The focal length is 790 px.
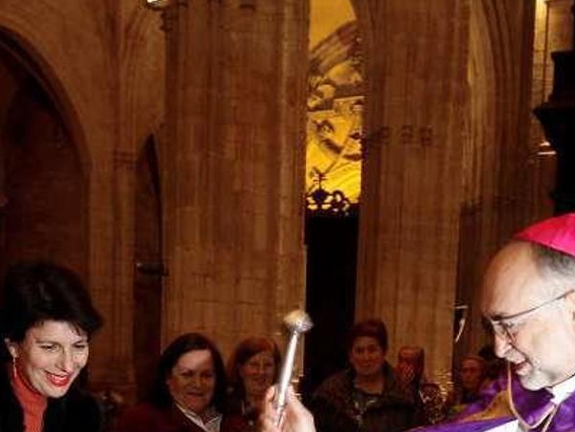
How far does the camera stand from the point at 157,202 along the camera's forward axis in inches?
977

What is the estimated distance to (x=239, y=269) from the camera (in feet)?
30.2

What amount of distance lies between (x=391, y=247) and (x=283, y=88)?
3719 millimetres

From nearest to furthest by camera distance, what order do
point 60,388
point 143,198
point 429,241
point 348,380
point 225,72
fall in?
point 60,388, point 348,380, point 225,72, point 429,241, point 143,198

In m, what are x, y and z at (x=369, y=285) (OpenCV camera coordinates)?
(1.30, 1.11, 12.43)

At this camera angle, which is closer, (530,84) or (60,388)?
(60,388)

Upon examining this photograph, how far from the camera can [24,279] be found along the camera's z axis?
240 cm

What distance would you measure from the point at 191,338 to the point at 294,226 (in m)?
6.13

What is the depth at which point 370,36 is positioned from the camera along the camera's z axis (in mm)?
14140

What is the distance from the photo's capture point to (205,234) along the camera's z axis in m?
9.23

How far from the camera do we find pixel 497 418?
215cm

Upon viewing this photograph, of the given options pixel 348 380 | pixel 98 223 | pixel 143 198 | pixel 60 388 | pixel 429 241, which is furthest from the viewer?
pixel 143 198

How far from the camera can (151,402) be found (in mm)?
3830

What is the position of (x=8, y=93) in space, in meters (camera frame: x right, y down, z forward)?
(-7.15, -3.13, 20.45)

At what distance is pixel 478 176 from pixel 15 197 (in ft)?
39.5

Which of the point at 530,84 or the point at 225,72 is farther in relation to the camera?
the point at 530,84

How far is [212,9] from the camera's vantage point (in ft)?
30.6

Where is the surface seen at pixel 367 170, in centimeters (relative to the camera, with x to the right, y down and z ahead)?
(132, -74, 1297)

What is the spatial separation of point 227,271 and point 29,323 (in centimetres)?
680

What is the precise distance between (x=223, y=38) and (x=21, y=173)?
1298 cm

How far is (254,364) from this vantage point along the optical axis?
14.9 ft

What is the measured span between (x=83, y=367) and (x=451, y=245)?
33.4 feet

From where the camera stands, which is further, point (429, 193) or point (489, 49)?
point (489, 49)
